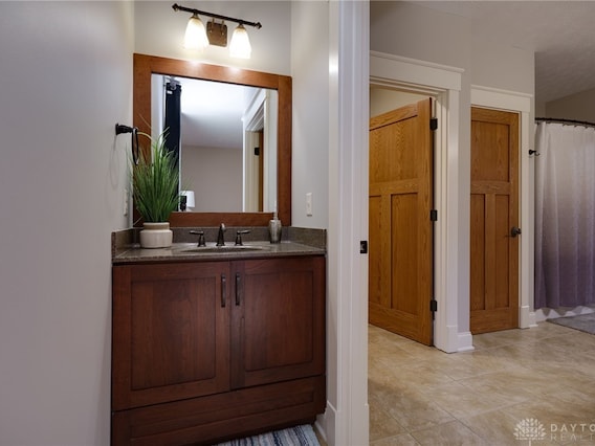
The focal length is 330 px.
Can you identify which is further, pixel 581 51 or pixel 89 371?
pixel 581 51

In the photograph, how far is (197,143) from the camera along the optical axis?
2.12 metres

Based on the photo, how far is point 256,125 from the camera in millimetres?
2203

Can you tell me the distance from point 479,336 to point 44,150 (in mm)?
3324

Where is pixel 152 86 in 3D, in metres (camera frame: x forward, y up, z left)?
(1.95, 0.82, 0.87)

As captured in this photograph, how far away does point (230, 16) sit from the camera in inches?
82.1

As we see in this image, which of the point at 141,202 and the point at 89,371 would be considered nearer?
the point at 89,371

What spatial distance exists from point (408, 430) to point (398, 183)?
6.42ft

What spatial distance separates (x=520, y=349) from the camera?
8.68 ft

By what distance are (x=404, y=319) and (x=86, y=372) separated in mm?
2493

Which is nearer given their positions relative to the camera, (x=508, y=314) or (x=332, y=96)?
(x=332, y=96)

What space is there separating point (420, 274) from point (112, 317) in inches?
88.4

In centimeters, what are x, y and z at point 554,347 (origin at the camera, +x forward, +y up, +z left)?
(269, -102, -210)

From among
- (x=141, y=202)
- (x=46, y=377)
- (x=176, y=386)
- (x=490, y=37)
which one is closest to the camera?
(x=46, y=377)

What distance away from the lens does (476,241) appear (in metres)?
2.98

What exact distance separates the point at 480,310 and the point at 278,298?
2304mm

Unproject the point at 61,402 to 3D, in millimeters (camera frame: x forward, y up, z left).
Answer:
(806, -444, 584)

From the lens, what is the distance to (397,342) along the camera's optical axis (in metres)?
2.77

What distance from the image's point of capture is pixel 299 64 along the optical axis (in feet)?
6.72

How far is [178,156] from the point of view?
2066mm

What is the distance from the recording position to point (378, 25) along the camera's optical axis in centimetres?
239

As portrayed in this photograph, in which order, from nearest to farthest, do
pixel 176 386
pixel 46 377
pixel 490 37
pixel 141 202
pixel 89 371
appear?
pixel 46 377, pixel 89 371, pixel 176 386, pixel 141 202, pixel 490 37

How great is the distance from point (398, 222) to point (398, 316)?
846mm
